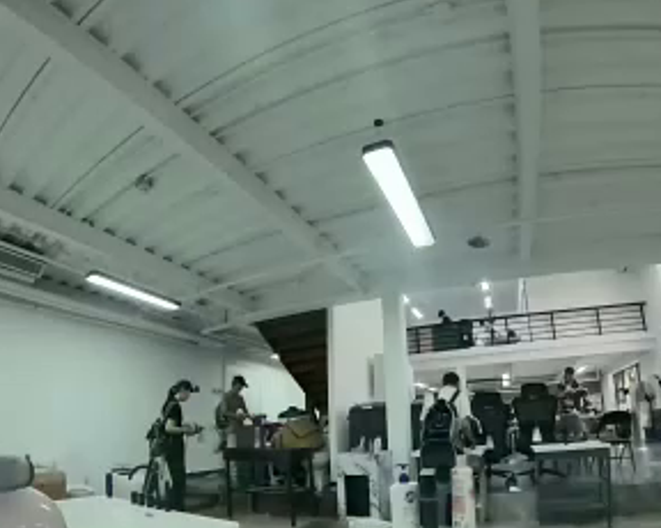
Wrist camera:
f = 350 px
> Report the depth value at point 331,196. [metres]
3.095 m.
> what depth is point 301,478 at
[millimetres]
3796 mm.
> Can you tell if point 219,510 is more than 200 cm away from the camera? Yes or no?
Yes.
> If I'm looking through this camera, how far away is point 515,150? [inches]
95.5 in.
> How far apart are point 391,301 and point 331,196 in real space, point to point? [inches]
64.3 in.
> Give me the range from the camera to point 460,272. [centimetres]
396.1 cm.
